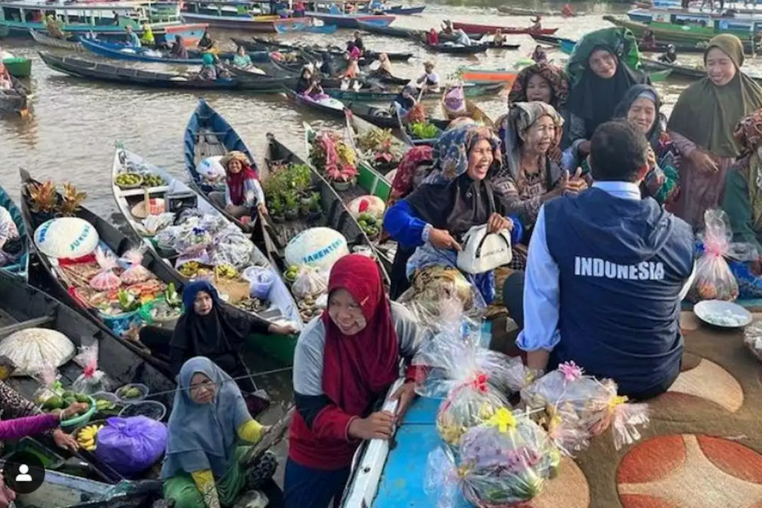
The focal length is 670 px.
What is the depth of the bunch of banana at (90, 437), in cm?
478.5
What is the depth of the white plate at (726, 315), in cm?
371.0
